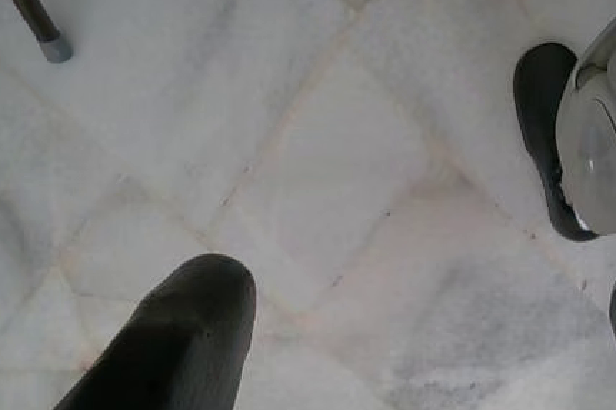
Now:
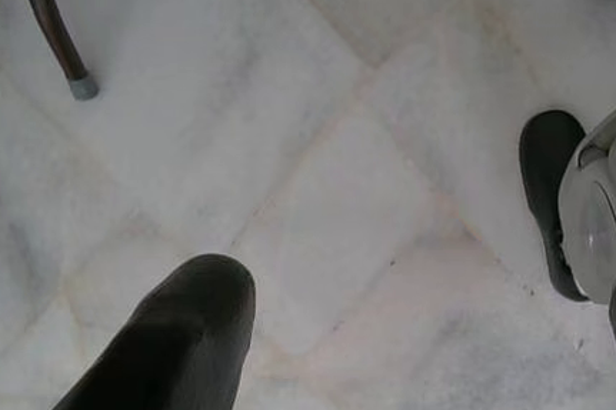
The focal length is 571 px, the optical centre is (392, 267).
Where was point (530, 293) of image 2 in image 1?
[531, 237]
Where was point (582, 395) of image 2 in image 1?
[587, 336]
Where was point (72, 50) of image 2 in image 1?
[40, 9]
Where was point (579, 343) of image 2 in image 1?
[583, 284]
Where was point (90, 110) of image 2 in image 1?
[66, 73]
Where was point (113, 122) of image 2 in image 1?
[91, 84]
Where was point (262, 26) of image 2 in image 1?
out of view
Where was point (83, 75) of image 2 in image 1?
[55, 36]
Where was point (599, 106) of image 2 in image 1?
[595, 36]
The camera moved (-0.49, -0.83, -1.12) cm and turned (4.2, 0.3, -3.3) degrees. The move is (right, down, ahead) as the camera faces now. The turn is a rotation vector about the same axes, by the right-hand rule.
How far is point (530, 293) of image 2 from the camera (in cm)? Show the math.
Same point in image 1: (531, 237)
Lens distortion: small
With the camera's turn undone = (531, 237) rotated by (-4.2, -0.3, 3.3) degrees = (528, 287)
Parallax in y = 287 - 293 = -6 px, too small to triangulate
Estimated depth: about 59.0 cm
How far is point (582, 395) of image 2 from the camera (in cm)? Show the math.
Same point in image 1: (587, 336)
Lens distortion: small
With the camera's turn undone = (587, 336) rotated by (-4.2, -0.3, 3.3) degrees = (581, 390)
Parallax in y = 390 - 395 = -5 px, too small to triangulate
Estimated depth: about 60.6 cm
